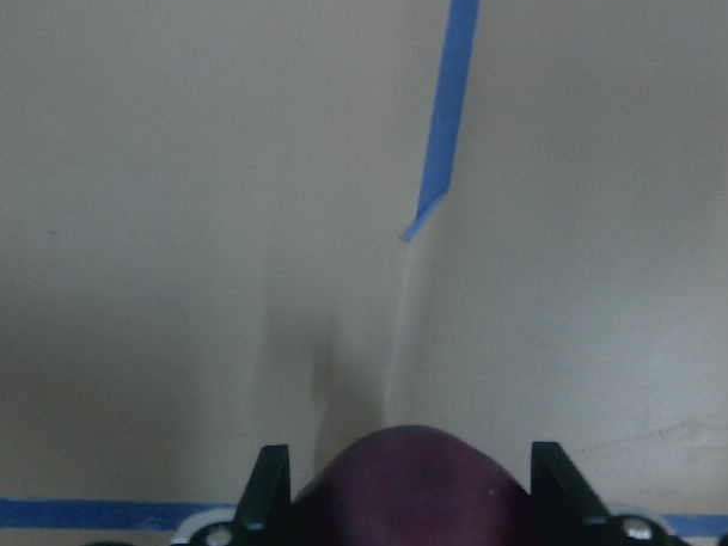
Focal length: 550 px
what is distance of the point at (713, 24) to the camera
Answer:
About 19.6 cm.
I want to know how far the point at (203, 175) is from the camera.
Answer:
About 17.1 cm.
distance camera the point at (566, 49)
Answer:
About 18.7 cm.
